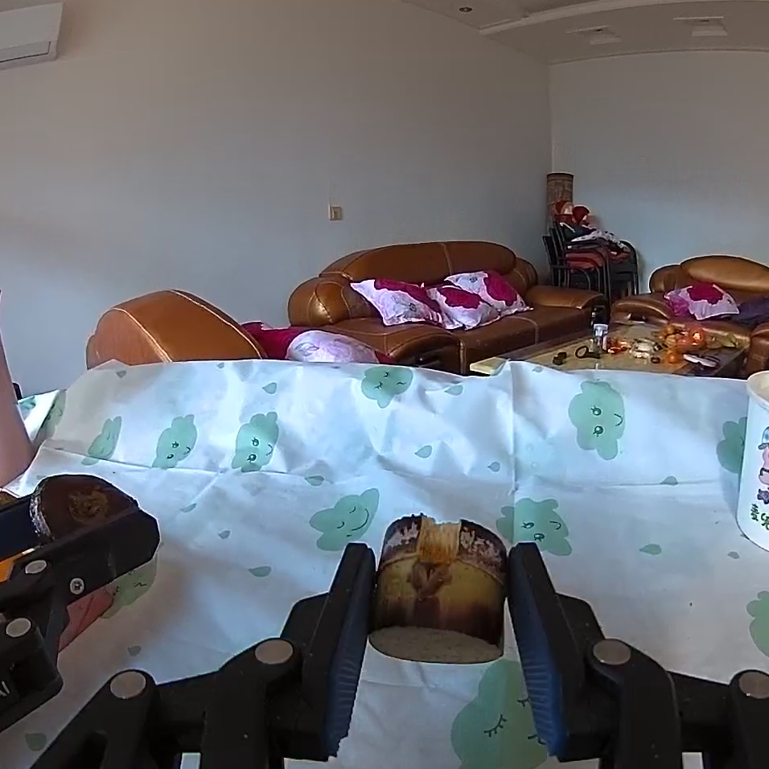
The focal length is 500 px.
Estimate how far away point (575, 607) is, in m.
0.095
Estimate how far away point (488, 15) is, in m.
2.916
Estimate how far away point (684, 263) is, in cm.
347.1
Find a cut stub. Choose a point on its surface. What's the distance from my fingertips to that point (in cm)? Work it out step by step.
Where the fingertips would meet: at (441, 566), depth ≈ 12.9 cm
Cut stub: at (442, 574), depth ≈ 10.6 cm
Ahead = object depth − fingertip depth = 10.6 − 12.9 = -2.3 cm
Right of the fingertips ≈ 0.0 cm
Down from the fingertips ≈ -0.5 cm
Total distance = √(ahead² + right² + down²) = √((-2.3)² + 0.0² + (-0.5)²) = 2.4 cm
